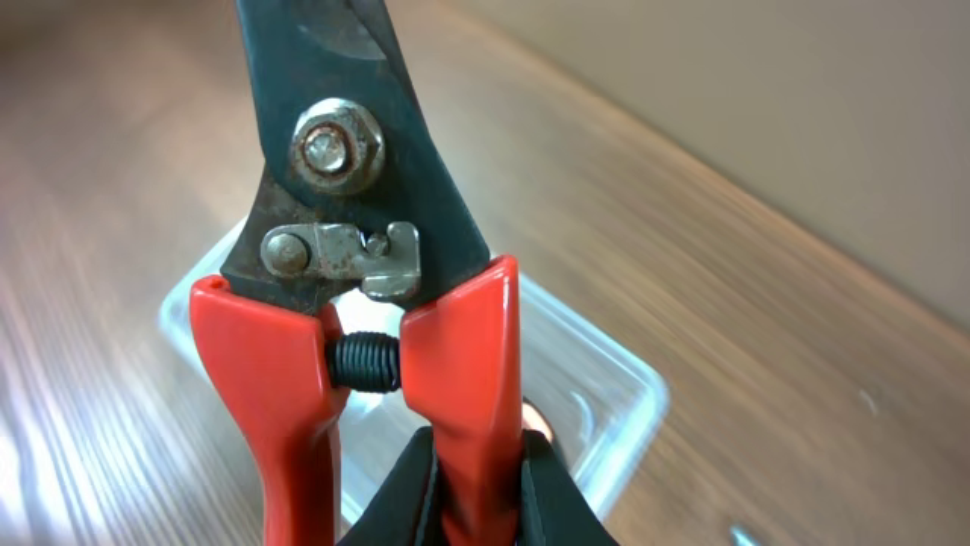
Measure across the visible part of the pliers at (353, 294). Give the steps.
Actual size ≈ 4.9 cm
Edge pixels: (199, 348), (487, 249)
Size in pixels = √((487 − 199)² + (348 − 249)²) = 305 px
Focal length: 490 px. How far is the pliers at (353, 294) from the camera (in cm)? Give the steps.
Distance from the camera = focal length × actual size ÷ size in pixels = 490 × 4.9 ÷ 305 = 7.9 cm
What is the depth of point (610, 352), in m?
0.418
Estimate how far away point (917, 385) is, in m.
0.389
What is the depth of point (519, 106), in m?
0.543
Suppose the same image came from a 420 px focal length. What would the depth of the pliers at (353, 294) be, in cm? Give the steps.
Distance from the camera = focal length × actual size ÷ size in pixels = 420 × 4.9 ÷ 305 = 6.7 cm
